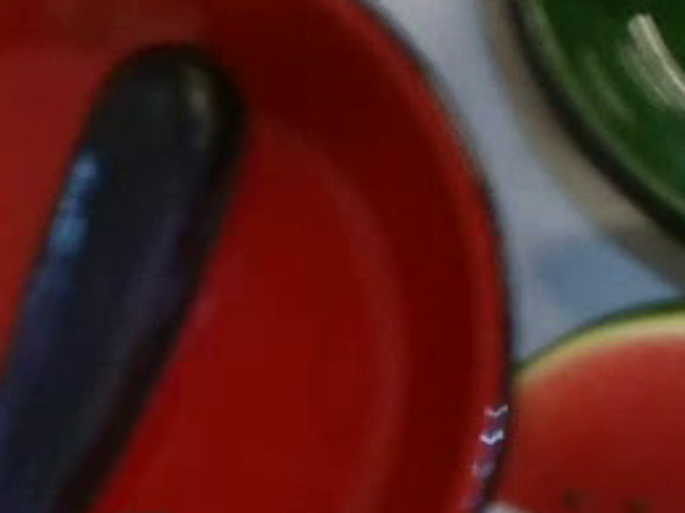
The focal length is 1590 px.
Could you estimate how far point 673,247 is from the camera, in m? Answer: 0.410 metres
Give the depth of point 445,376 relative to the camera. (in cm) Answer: 39.2 centimetres
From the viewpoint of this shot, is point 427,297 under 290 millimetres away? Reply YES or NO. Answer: NO
